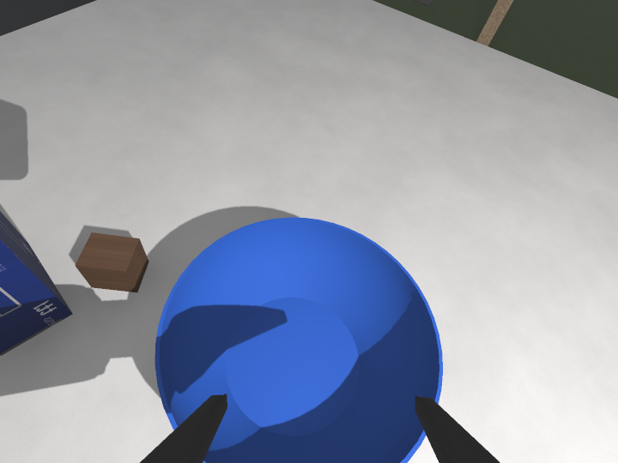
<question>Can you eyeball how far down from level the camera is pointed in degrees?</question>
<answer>54°</answer>
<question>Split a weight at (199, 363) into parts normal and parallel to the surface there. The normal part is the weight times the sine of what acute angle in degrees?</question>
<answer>37°</answer>
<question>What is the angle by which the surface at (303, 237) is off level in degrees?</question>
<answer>73°</answer>
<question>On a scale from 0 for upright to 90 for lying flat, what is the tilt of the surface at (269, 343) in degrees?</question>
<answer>90°</answer>
